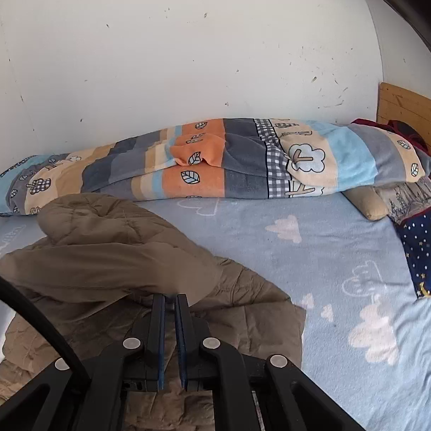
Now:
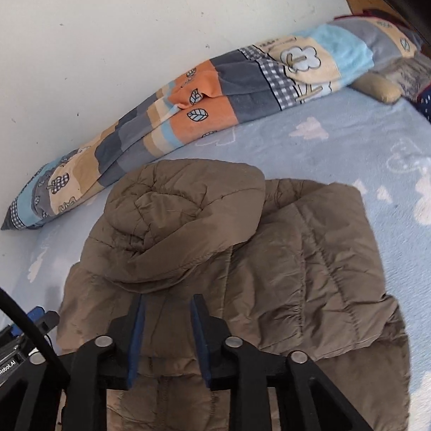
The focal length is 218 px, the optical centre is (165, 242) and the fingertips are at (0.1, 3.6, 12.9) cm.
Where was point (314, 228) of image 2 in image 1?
[252, 337]
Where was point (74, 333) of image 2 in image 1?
[25, 356]
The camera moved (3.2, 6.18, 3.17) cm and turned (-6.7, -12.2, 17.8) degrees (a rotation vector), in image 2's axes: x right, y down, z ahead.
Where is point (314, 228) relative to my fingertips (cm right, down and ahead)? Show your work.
In image 1: (252, 337)
Lens distortion: too large to triangulate
Depth by eye ~ 19.3 cm
Right of the camera ~ 15.8 cm
Down from the camera ~ -1.5 cm
From the fingertips = (right, down, depth) - fingertips = (15.8, -1.5, 19.3) - (0.1, 3.6, 12.9) = (15.7, -5.1, 6.4) cm
Between the fingers? no
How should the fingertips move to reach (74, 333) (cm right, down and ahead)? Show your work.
In image 1: (25, 356)
Lens distortion: too large to triangulate
Depth by eye ~ 29.0 cm
Right of the camera ~ -13.9 cm
Down from the camera ~ 13.8 cm
From the fingertips = (right, down, depth) - fingertips = (-13.9, 13.8, 29.0) - (0.1, 3.6, 12.9) = (-14.0, 10.2, 16.1) cm
Between the fingers? no
